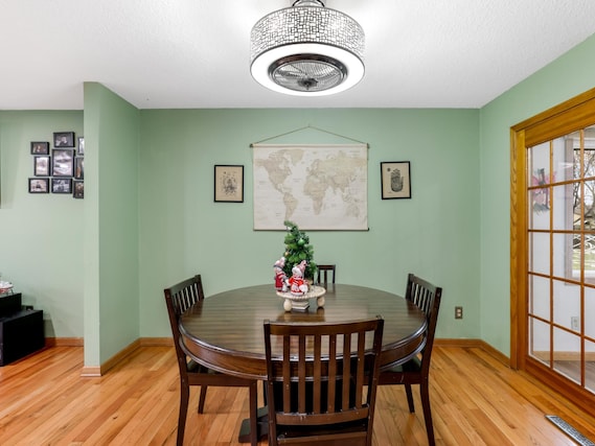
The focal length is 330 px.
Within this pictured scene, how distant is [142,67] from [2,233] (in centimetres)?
252

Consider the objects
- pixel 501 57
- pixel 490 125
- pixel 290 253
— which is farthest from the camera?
pixel 490 125

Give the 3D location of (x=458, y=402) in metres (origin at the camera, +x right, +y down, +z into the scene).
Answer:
(1.14, 1.28, 2.30)

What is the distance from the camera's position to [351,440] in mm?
1322

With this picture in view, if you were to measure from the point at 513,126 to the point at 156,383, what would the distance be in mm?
3739

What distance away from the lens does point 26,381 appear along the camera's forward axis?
2701 mm

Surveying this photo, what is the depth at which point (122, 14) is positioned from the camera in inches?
74.5

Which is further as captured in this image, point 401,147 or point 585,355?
point 401,147

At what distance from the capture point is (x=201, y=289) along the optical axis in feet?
7.88

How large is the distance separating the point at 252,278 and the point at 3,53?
2659mm

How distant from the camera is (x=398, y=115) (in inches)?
135

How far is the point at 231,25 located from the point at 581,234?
8.93 feet

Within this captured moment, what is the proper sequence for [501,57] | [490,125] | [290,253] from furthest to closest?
[490,125] > [501,57] > [290,253]

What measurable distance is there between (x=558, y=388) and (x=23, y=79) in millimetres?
4886

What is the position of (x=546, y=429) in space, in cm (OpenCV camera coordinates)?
(153, 128, 199)

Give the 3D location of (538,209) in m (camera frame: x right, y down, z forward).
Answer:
(1.99, -0.11, 2.67)

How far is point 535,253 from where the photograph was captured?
2.69 meters

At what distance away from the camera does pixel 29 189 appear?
3.48 m

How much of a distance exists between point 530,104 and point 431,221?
132cm

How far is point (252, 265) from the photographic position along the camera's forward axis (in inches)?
136

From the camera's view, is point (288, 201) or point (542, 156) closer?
point (542, 156)

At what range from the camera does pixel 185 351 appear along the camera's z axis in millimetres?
1642

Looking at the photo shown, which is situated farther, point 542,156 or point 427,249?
point 427,249
